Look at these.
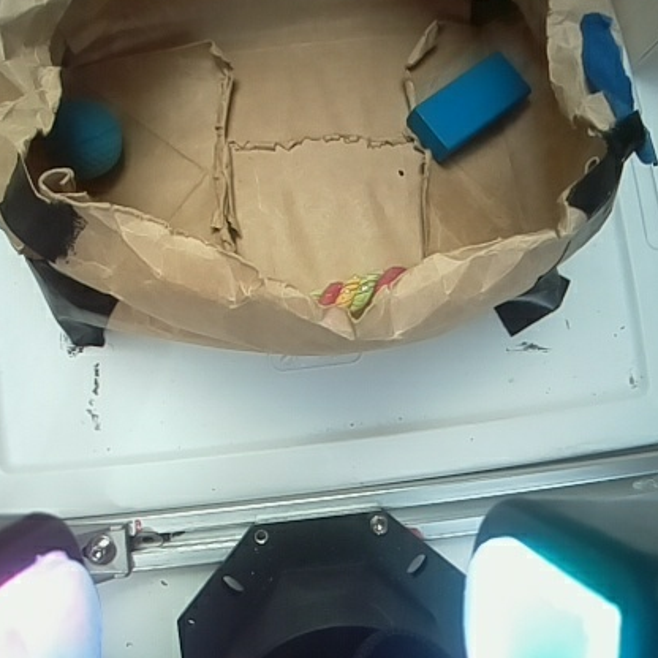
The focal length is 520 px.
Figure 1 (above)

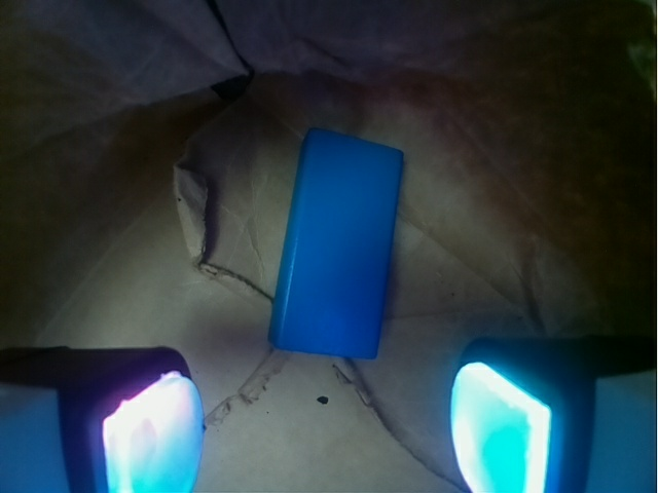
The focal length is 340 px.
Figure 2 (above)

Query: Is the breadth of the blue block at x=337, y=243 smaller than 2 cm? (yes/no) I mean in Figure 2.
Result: No.
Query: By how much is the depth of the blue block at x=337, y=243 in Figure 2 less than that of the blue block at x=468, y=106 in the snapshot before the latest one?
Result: 17.2 cm.
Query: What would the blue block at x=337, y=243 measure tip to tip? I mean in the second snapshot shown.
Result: 6.1 cm.
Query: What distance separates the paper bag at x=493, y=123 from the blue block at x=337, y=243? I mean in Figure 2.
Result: 7.4 cm.
